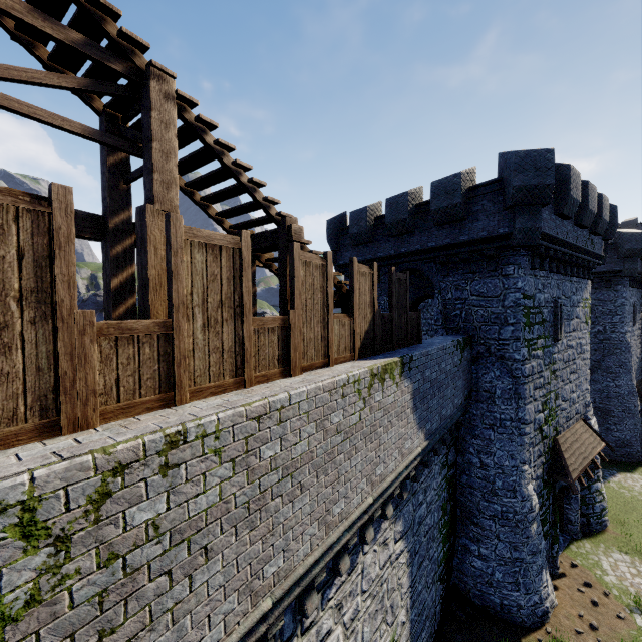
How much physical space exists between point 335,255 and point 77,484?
17.8 metres

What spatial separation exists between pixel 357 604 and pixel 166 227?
814 cm

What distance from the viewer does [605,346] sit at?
995 inches

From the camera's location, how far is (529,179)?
11047mm

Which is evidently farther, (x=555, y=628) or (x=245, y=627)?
(x=555, y=628)

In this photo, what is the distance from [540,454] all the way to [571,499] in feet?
19.0

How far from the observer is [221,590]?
3453 millimetres

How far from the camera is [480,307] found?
517 inches

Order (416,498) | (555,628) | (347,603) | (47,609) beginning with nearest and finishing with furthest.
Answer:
(47,609)
(347,603)
(416,498)
(555,628)

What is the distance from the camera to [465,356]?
1245 cm

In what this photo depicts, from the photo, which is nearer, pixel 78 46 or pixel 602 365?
pixel 78 46

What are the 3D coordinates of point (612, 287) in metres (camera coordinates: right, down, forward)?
(22.58, -2.60, 24.88)

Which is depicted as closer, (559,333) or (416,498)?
(416,498)

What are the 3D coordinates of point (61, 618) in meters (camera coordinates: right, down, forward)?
(-1.89, 2.17, 2.35)

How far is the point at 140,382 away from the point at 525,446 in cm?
1380

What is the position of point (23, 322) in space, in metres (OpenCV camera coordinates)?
(-2.45, 0.01, 2.65)

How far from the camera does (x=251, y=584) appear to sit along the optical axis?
12.4ft

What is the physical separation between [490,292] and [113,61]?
513 inches

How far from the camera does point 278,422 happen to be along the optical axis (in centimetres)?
415

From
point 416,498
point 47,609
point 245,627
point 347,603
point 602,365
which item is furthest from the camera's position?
point 602,365

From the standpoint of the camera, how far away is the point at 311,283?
5.71 metres

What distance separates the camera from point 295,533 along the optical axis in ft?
14.5

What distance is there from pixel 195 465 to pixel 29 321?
1933 millimetres
